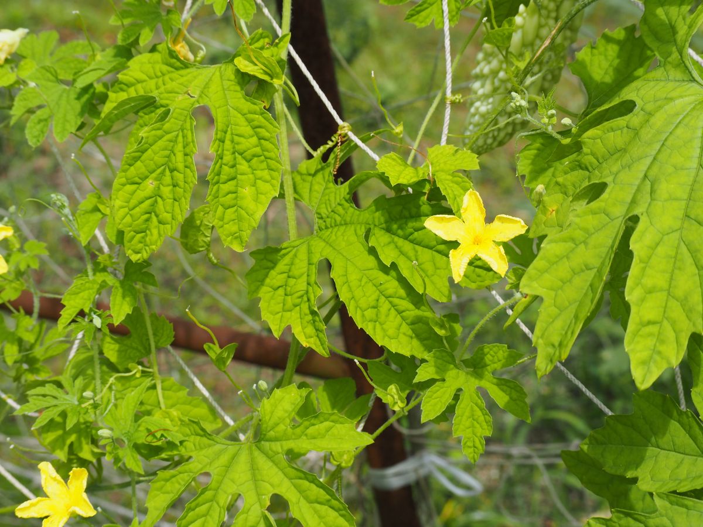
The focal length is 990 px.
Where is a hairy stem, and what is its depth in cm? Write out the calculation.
Pixel: (440, 93)
Edges: (408, 164), (477, 21)
Apparent size = √((477 − 408)² + (164 − 21)²) = 159 px
Real size ≈ 9.2 cm
Depth = focal length × real size ÷ apparent size = 990 × 9.2 ÷ 159 = 57.3 cm
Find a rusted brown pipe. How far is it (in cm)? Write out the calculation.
Pixel: (225, 336)
Edges: (0, 305), (345, 369)
Apparent size = √((345 − 0)² + (369 − 305)²) = 351 px
Real size ≈ 27.7 cm
Depth = focal length × real size ÷ apparent size = 990 × 27.7 ÷ 351 = 78.1 cm
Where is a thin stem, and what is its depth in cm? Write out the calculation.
Pixel: (286, 165)
Edges: (279, 91), (293, 238)
Apparent size = √((293 − 279)² + (238 − 91)²) = 148 px
Real size ≈ 8.6 cm
Depth = focal length × real size ÷ apparent size = 990 × 8.6 ÷ 148 = 57.5 cm
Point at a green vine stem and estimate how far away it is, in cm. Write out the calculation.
Pixel: (152, 350)
Edges: (140, 291), (163, 409)
Apparent size = √((163 − 140)² + (409 − 291)²) = 120 px
Real size ≈ 7.5 cm
Depth = focal length × real size ÷ apparent size = 990 × 7.5 ÷ 120 = 61.9 cm
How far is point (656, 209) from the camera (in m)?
0.479
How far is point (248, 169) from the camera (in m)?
0.549
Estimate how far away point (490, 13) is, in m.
0.594
